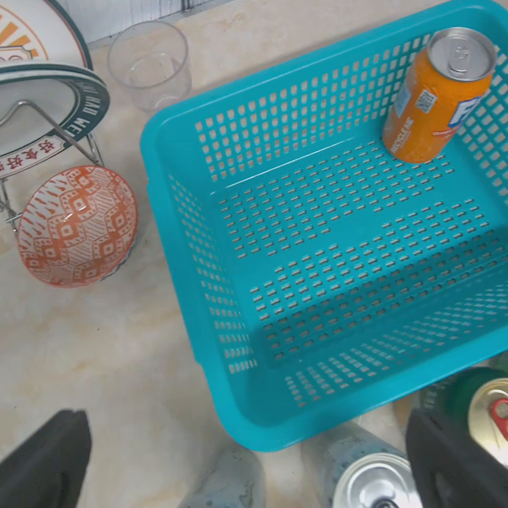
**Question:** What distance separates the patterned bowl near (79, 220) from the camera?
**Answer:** about 372 millimetres

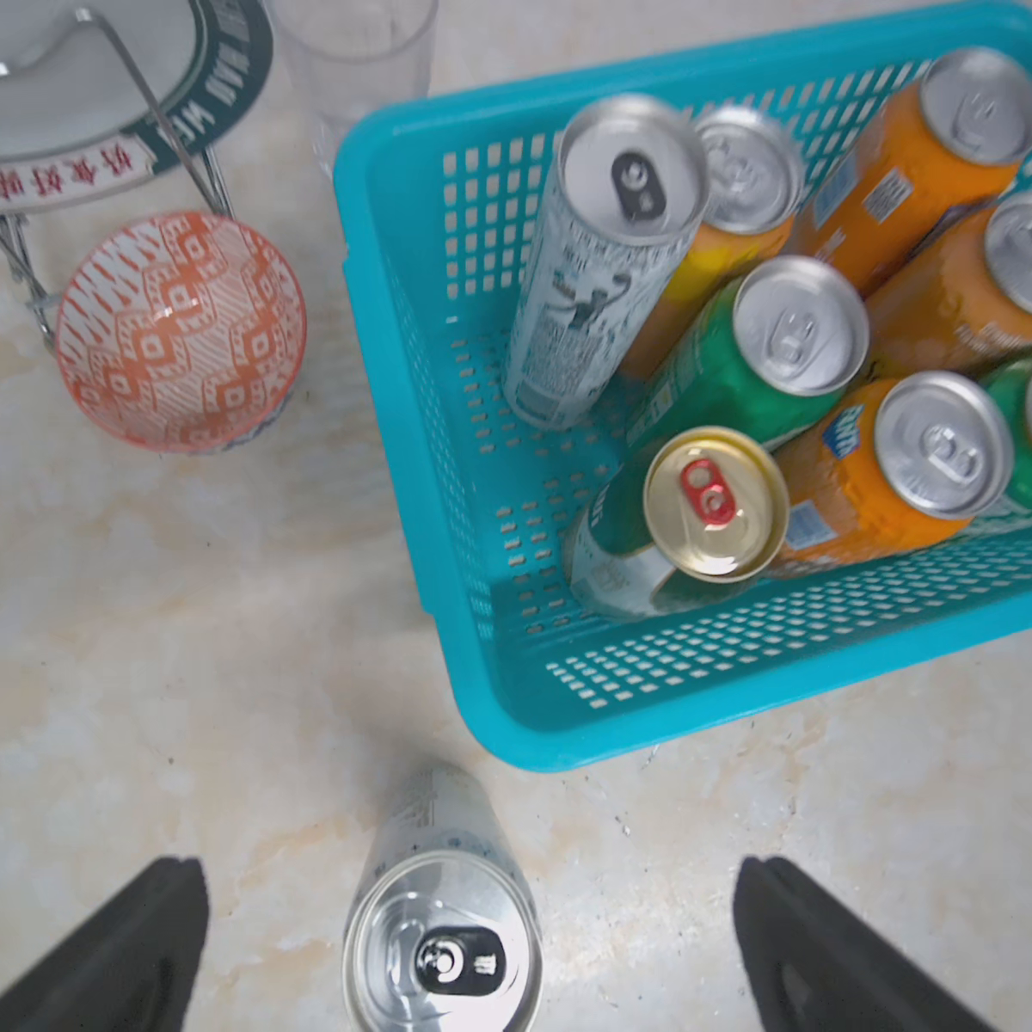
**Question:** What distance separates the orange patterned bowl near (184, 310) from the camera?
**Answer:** about 315 millimetres

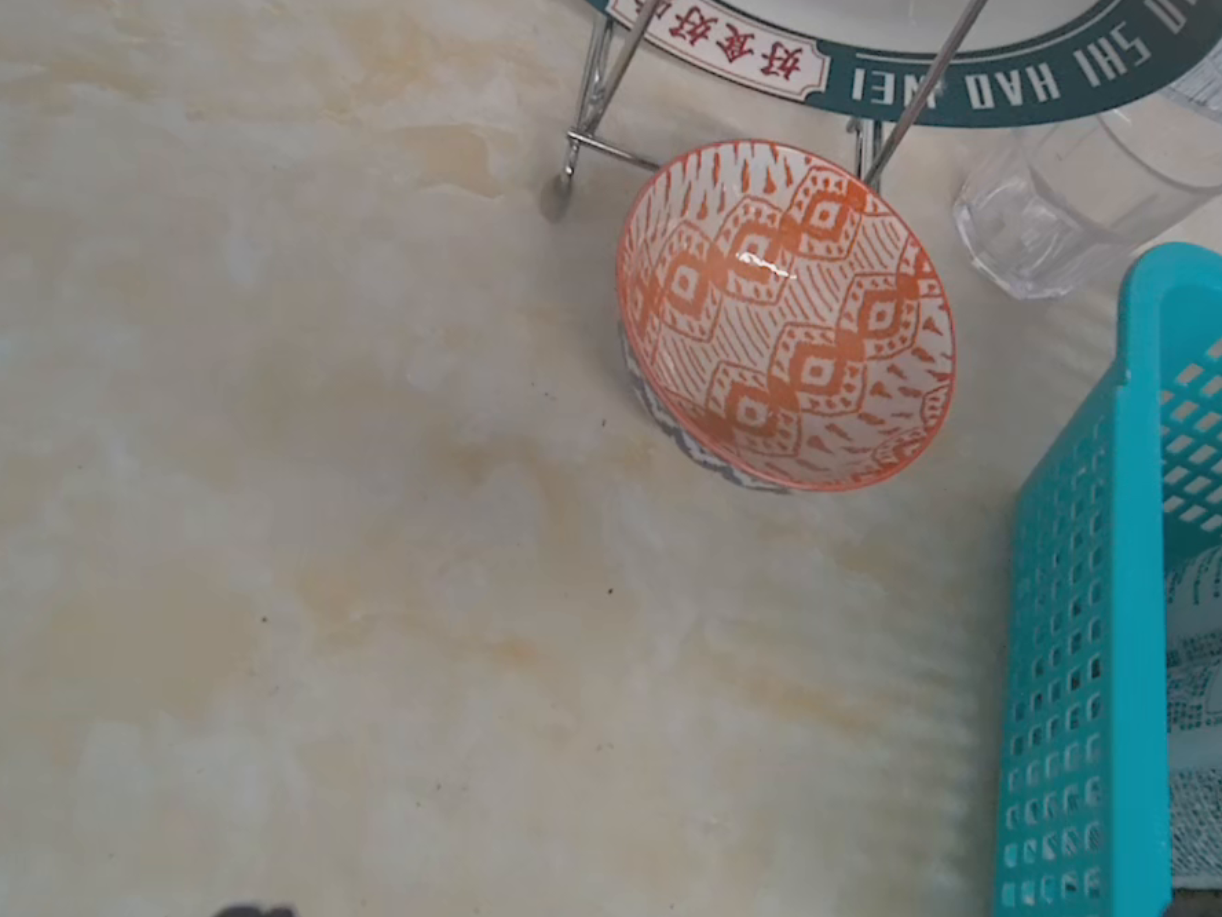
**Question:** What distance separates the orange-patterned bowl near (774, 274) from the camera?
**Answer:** about 336 millimetres

